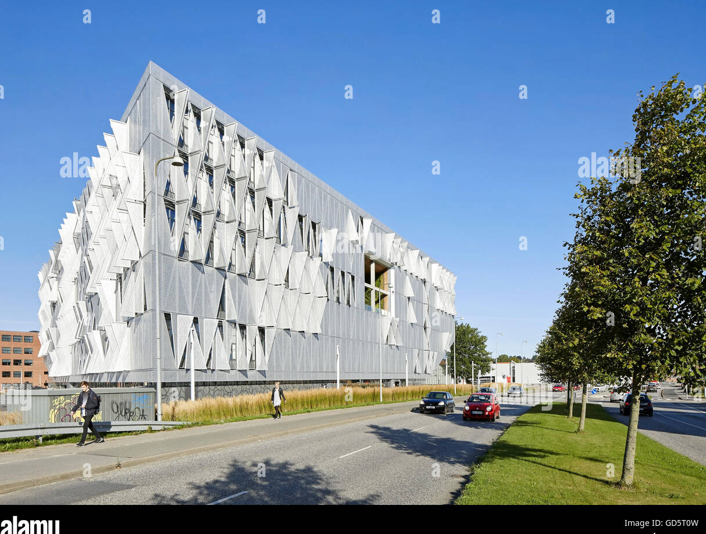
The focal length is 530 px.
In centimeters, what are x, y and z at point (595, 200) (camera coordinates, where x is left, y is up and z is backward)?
(-537, 147, -1174)

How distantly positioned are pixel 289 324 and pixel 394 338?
2645 cm

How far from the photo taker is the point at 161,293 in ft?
96.5

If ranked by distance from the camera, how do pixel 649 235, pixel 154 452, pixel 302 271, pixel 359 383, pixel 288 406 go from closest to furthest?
pixel 649 235 → pixel 154 452 → pixel 288 406 → pixel 302 271 → pixel 359 383

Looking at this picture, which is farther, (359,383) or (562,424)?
(359,383)

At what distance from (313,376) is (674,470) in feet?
115

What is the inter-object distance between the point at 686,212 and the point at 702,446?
1365 centimetres

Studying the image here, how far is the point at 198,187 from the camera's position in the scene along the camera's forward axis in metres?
33.4

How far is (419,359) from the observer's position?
7491 centimetres

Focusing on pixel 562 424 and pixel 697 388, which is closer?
pixel 697 388

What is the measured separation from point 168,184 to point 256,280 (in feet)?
32.3

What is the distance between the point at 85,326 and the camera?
4331 centimetres

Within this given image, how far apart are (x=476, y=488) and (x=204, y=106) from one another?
32.3 meters

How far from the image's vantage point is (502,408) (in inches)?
1684

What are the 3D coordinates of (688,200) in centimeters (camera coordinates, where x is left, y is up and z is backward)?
(-656, 130, -1038)

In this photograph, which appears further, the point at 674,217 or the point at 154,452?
the point at 154,452

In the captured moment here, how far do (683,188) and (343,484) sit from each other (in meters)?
9.02

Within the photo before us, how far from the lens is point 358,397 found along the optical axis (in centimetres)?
4227

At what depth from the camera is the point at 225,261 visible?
34.5 metres

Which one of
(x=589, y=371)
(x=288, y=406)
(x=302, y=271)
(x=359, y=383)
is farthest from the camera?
(x=359, y=383)

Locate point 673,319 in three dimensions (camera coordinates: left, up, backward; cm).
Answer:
(-626, -102, -1035)

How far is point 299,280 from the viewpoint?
43.9m

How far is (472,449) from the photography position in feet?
55.6
